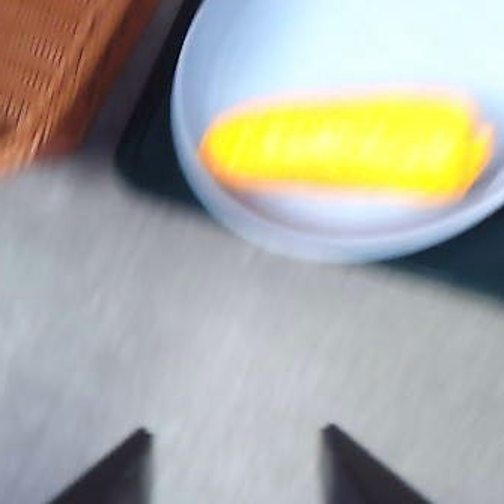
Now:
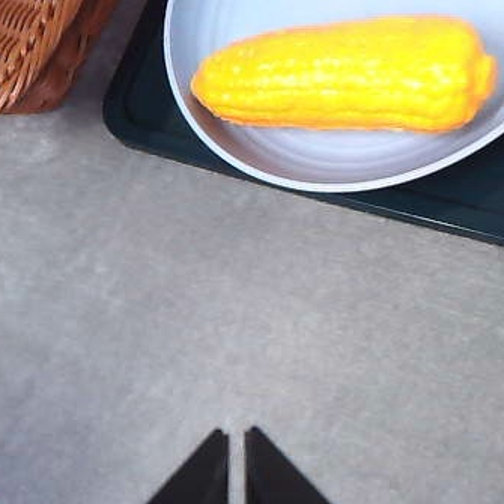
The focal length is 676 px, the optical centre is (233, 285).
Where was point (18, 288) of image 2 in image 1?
[32, 331]
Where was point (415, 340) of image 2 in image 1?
[414, 395]
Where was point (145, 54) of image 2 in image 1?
[156, 108]
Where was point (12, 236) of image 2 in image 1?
[27, 280]
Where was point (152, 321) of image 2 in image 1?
[162, 367]
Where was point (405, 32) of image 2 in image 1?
[406, 106]
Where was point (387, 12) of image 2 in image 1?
[388, 76]
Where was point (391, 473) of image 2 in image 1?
out of view
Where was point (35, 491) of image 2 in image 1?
out of view
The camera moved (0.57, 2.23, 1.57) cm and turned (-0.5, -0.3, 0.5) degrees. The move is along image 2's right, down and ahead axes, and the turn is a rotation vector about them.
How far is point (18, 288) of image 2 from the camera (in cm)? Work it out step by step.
Same point in image 1: (32, 331)
Lens distortion: small
With the camera's turn undone = (32, 331) rotated by (0.5, 0.3, -0.5) degrees = (36, 327)
Parallax in y = 327 − 288 = 39 px
Pixels from centre = 327 − 285 = 42 px
Depth = (focal length × move down − pixels from centre × move ahead) ÷ parallax = (676 × 2.23 − 42 × 1.57) ÷ 39 = (1507.48 − 65.94) ÷ 39 = 1441.54 ÷ 39 = 37.0 cm
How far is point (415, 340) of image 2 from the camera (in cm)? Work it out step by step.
Same point in image 1: (414, 395)
Lens distortion: small
With the camera's turn undone = (414, 395) rotated by (0.5, 0.3, -0.5) degrees = (418, 388)
Parallax in y = 388 − 340 = 48 px
Pixels from centre = 388 − 285 = 103 px
Depth = (focal length × move down − pixels from centre × move ahead) ÷ parallax = (676 × 2.23 − 103 × 1.57) ÷ 48 = (1507.48 − 161.71) ÷ 48 = 1345.77 ÷ 48 = 28.0 cm
